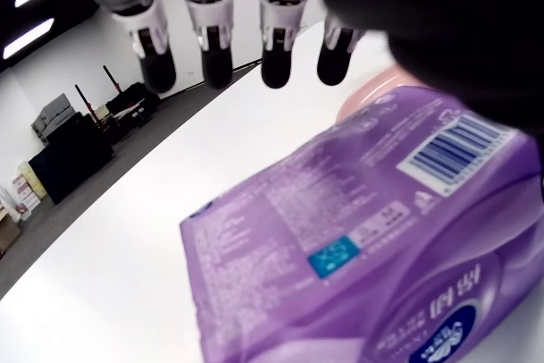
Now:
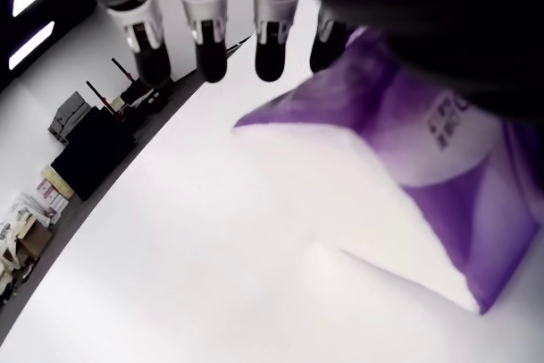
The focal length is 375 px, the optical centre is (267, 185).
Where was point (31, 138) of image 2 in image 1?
[14, 131]
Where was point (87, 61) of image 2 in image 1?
[79, 64]
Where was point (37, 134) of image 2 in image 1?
[20, 128]
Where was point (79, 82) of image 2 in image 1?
[68, 84]
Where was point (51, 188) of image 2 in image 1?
[26, 184]
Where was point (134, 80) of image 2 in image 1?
[121, 91]
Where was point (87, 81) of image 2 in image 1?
[75, 85]
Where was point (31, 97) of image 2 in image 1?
[21, 90]
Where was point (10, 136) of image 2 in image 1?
out of view
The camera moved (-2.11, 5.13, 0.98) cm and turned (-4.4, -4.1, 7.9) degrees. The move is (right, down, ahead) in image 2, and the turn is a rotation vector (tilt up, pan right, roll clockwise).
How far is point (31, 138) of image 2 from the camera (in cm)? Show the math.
Match in image 1: (14, 131)
Lens distortion: too large to triangulate
Estimated depth: about 407.9 cm
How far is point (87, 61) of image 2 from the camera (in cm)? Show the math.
Match in image 1: (79, 64)
Lens distortion: too large to triangulate
Estimated depth: about 443.9 cm
